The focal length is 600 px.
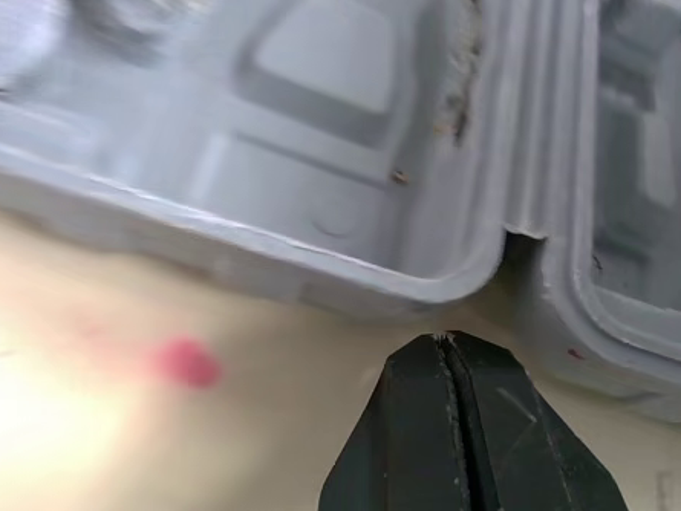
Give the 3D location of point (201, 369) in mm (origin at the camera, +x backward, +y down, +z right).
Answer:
(-103, 19, -23)

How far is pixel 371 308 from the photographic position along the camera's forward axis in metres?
0.10

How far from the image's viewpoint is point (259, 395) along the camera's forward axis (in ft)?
0.34

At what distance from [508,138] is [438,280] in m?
0.04

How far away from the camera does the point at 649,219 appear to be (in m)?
0.13

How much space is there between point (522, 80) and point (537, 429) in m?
0.07

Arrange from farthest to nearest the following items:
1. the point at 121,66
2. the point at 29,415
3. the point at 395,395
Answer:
1. the point at 121,66
2. the point at 29,415
3. the point at 395,395

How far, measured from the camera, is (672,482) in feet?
0.38

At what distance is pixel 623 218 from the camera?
0.13 m

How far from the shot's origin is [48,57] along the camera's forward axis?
0.364ft

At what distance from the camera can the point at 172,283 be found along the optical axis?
107 millimetres

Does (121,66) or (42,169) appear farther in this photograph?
(121,66)

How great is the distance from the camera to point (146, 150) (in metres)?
0.11

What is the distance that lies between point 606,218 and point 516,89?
38mm

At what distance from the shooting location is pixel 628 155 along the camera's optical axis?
14.0cm

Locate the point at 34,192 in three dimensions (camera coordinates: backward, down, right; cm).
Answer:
(-8.9, -0.9, -4.3)

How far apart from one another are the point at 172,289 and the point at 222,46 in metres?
0.05

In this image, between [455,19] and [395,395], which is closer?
[395,395]

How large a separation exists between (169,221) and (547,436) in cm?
5.7

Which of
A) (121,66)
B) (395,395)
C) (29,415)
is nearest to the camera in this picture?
(395,395)

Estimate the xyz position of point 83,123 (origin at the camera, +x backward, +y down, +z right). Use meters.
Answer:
(-0.109, -0.023, -0.044)
